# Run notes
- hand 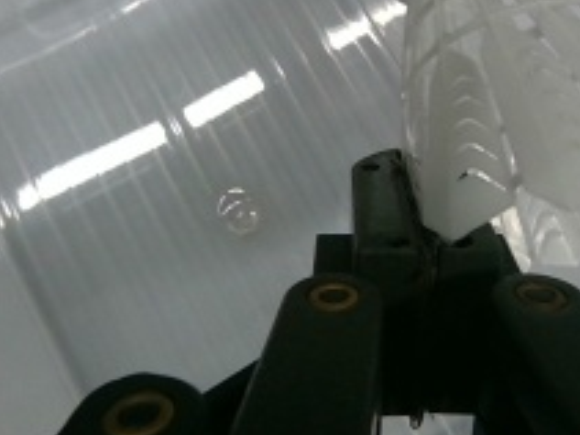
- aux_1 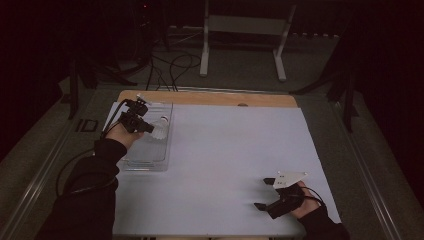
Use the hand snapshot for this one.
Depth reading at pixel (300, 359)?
Roughly 65 mm from the viewpoint.
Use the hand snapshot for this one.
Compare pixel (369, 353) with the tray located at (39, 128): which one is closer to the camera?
Looks like pixel (369, 353).
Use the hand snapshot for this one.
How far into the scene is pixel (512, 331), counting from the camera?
68 mm from the camera.
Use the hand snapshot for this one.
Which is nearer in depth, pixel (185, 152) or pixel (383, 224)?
Pixel (383, 224) is nearer the lens.
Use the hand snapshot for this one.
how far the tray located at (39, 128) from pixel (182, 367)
Roughly 97 mm in a straight line.
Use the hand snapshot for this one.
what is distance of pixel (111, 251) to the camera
Its depth is about 210 mm.
